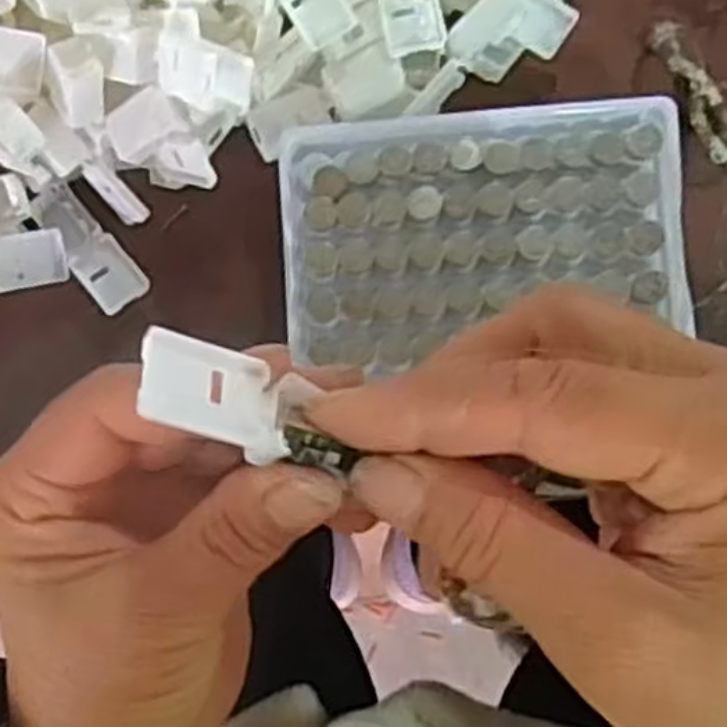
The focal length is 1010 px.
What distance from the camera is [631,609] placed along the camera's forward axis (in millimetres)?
191

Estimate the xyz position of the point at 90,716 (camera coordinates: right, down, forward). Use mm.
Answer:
(-65, 84, 231)

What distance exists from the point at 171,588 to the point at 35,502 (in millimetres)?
39

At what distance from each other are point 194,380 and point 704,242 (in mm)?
241

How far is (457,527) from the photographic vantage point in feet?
0.665

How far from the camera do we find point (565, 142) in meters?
0.352

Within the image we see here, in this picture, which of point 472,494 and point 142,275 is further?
point 142,275

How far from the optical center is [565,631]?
19.5cm

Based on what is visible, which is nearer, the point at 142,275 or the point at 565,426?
the point at 565,426

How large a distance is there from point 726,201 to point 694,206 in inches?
0.43

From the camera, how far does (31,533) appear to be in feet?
0.749

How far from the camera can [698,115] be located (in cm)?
38.3

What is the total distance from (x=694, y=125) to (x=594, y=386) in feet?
0.721

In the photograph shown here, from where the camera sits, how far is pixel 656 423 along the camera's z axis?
0.622 ft

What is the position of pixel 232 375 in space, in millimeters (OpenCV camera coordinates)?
(-27, 3, 207)

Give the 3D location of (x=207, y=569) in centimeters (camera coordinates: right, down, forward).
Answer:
(-3.5, 4.5, 21.7)

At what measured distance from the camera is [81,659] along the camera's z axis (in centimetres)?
22.7

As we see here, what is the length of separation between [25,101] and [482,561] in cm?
23.6

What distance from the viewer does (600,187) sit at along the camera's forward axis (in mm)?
350

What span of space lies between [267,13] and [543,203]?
110 millimetres
